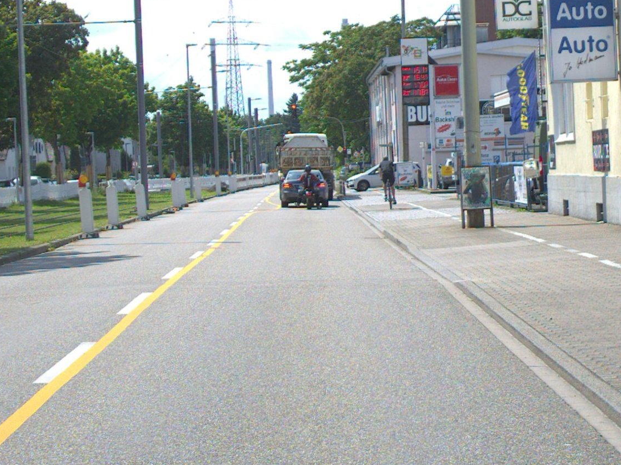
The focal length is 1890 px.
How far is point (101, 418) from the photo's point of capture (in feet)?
37.6

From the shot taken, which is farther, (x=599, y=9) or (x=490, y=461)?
(x=599, y=9)

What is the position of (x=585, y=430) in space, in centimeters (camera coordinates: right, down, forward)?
(160, 114, 1098)

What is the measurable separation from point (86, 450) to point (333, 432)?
4.98 feet

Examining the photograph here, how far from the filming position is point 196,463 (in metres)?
9.81

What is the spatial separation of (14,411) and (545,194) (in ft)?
130

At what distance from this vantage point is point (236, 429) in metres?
10.9

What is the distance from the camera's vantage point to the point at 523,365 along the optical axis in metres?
14.4

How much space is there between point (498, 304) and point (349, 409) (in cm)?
780

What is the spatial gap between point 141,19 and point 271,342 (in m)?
59.8

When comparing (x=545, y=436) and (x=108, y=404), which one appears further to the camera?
(x=108, y=404)

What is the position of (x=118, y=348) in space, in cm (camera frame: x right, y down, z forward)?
(-160, 96, 1575)

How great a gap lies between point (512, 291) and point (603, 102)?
18364mm

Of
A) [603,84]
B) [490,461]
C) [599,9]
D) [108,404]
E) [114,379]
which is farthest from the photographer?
[603,84]

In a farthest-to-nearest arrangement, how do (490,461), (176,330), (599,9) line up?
(599,9) > (176,330) > (490,461)

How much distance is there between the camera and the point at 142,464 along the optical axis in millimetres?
9808

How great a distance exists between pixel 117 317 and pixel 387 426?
7944 millimetres

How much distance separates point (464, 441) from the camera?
10.6 metres

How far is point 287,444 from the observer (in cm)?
1037

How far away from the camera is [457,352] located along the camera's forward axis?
15333 millimetres

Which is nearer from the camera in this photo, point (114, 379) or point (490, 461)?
point (490, 461)

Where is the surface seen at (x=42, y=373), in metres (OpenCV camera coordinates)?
(-1.97, 1.03, 13.94)

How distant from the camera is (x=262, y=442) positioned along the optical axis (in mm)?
10529
